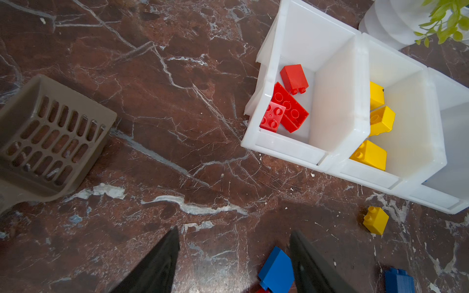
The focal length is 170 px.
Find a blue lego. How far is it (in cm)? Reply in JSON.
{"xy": [399, 282], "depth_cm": 22.8}
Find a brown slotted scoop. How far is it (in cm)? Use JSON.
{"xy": [56, 125], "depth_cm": 18.0}
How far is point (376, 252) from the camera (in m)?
0.25
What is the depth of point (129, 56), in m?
0.22
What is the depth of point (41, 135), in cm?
17.7
